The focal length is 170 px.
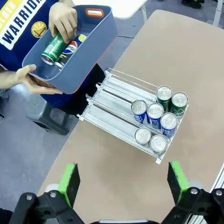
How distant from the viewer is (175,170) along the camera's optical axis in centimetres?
12.1

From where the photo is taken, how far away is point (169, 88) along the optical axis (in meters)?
0.503

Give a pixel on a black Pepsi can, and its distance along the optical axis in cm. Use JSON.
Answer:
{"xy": [70, 48], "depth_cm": 47.6}

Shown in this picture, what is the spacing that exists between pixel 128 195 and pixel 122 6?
3.429ft

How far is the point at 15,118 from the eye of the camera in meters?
2.039

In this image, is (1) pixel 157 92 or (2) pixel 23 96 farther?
(2) pixel 23 96

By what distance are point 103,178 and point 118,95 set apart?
0.343 meters

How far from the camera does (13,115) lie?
2065 mm

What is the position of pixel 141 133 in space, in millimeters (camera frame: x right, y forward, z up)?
(89, 500, -64)

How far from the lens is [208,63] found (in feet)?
2.092

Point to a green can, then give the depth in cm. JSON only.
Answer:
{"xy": [52, 50], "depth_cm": 46.2}

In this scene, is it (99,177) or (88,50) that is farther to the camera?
(99,177)

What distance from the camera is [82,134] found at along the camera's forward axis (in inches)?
27.28

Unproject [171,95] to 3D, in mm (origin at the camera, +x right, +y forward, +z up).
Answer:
(183, 494, 52)

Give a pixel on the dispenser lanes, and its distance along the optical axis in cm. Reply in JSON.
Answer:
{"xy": [114, 107], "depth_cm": 68.6}

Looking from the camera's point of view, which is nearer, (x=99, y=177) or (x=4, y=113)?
(x=99, y=177)

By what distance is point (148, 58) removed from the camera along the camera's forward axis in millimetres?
724

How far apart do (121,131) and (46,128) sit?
53.57 inches

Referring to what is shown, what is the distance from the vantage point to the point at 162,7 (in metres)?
2.048

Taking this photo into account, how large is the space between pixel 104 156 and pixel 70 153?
15.5 cm
